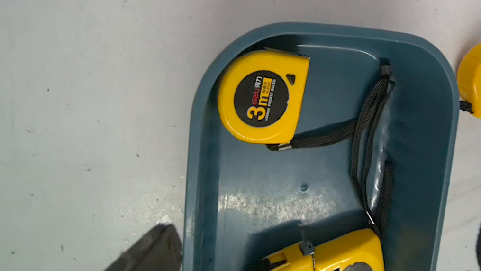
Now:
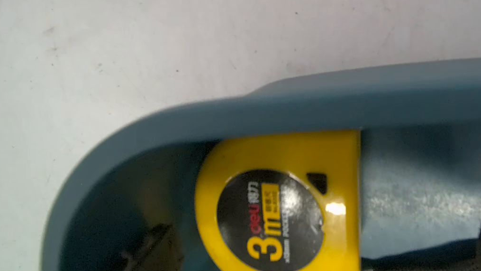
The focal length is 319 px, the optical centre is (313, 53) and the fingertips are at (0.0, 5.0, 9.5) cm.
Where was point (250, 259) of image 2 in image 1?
[246, 118]
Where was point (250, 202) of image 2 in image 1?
[255, 87]
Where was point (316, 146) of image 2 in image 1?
[293, 62]
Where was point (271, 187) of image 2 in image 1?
[268, 80]
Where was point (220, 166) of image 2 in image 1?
[243, 67]
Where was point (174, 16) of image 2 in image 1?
out of view
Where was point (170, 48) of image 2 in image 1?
[188, 2]
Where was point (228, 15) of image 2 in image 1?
out of view
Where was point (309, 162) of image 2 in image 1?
[288, 69]
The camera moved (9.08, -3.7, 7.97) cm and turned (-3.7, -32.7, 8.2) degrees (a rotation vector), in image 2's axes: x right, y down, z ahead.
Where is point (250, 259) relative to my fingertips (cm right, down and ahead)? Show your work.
Match in image 1: (246, 118)
Lens distortion: small
Corrected for the turn = (246, 118) rotated by (3.7, 32.7, -8.2) degrees = (443, 95)
Disparity in x = 443 - 250 = 193 px
Pixels from centre = 443 - 313 = 130 px
Depth = (focal length × move right - pixels from centre × move ahead) / disparity = (319 × 9.08 - 130 × 7.97) / 193 = (2896.52 - 1036.1) / 193 = 1860.42 / 193 = 9.6 cm
Right of the camera ≈ -1.9 cm
Down from the camera ≈ 5.8 cm
Offset = (right, down, depth) - fingertips = (-1.9, 5.8, 9.6) - (0.0, 5.0, 9.5) = (-1.9, 0.8, 0.1) cm
Between the fingers? yes
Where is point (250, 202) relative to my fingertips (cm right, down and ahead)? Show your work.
Match in image 1: (255, 87)
Lens distortion: small
Corrected for the turn = (255, 87) rotated by (3.7, 32.7, -8.2) degrees = (448, 62)
Disparity in x = 448 - 250 = 198 px
Pixels from centre = 448 - 313 = 135 px
Depth = (focal length × move right - pixels from centre × move ahead) / disparity = (319 × 9.08 - 135 × 7.97) / 198 = (2896.52 - 1075.95) / 198 = 1820.57 / 198 = 9.2 cm
Right of the camera ≈ -1.8 cm
Down from the camera ≈ 4.0 cm
Offset = (right, down, depth) - fingertips = (-1.8, 4.0, 9.2) - (0.0, 5.0, 9.5) = (-1.8, -1.0, -0.3) cm
Between the fingers? maybe
